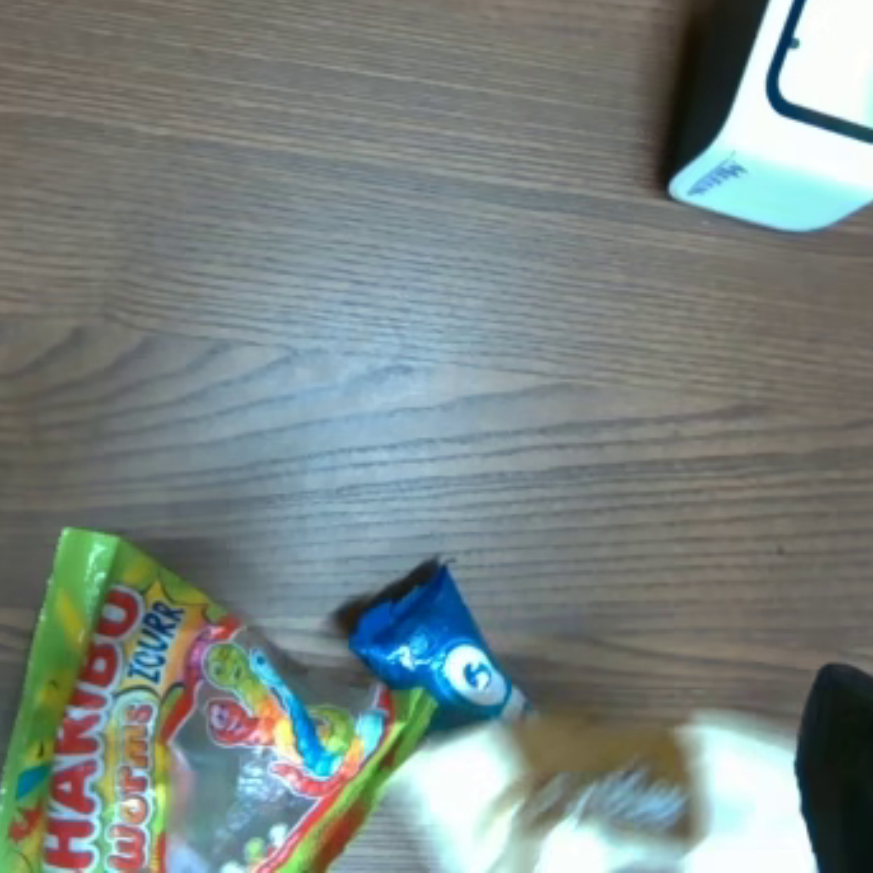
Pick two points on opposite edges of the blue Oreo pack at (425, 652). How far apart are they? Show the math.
Actual span ≈ 6.7 cm
Edges: (388, 589), (467, 722)
Span in pixels = √((467 - 388)² + (722 - 589)²) = 155 px
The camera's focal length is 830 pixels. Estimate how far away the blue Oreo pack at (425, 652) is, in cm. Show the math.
Depth = focal length × actual span / span in pixels = 830 × 6.7 / 155 = 35.9 cm
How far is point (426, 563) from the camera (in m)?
0.38
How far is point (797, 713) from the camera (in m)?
0.09
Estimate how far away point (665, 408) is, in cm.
40.7
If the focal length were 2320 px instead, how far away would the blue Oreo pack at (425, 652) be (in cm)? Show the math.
Depth = focal length × actual span / span in pixels = 2320 × 6.7 / 155 = 100.3 cm
